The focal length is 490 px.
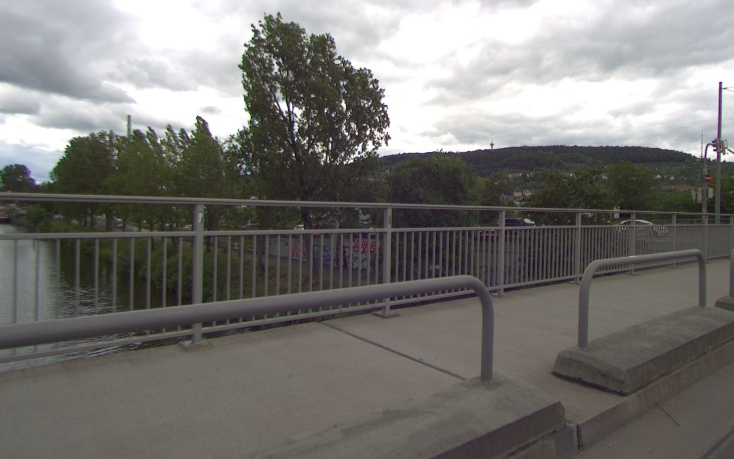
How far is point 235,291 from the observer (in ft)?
168

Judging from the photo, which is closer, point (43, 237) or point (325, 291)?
point (43, 237)

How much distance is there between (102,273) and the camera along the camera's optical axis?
4160 millimetres

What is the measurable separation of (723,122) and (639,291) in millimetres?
37655

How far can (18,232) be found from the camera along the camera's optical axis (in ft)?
12.5

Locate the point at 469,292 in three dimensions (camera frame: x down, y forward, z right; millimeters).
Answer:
(5244, 42130, 8867)

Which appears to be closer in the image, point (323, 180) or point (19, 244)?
point (19, 244)

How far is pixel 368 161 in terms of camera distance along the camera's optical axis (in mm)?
47693

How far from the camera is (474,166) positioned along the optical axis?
38.2 meters

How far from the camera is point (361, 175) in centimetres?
5410

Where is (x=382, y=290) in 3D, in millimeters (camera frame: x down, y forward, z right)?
(4106, 34945, 1133)

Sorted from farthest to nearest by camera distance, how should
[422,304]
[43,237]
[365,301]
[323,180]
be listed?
[323,180]
[422,304]
[365,301]
[43,237]

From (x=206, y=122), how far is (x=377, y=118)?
3438 centimetres

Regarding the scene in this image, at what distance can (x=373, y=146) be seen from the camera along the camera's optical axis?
176 ft

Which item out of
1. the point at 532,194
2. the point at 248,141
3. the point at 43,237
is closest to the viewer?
the point at 43,237

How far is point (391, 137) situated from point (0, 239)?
48.7m

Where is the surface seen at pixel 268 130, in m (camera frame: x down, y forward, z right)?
(-8.26, 43.02, -8.54)

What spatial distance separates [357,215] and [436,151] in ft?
50.7

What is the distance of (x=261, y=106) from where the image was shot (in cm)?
4356

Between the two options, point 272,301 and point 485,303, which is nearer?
point 485,303

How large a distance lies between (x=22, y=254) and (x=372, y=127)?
44052 millimetres

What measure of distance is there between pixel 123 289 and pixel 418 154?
35.1m

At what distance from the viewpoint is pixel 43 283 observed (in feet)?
12.7
